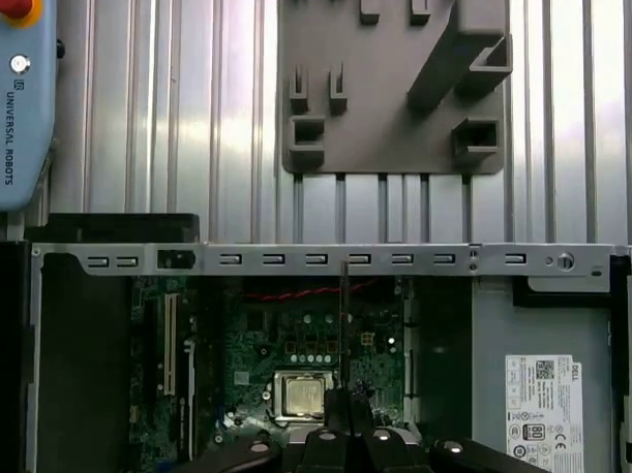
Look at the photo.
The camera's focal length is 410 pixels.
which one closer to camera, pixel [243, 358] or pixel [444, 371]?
Pixel [444, 371], I think.
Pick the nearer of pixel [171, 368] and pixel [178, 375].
The closer one is pixel [178, 375].
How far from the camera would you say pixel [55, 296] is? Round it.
The depth is 25 cm.
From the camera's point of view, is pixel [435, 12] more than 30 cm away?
Yes
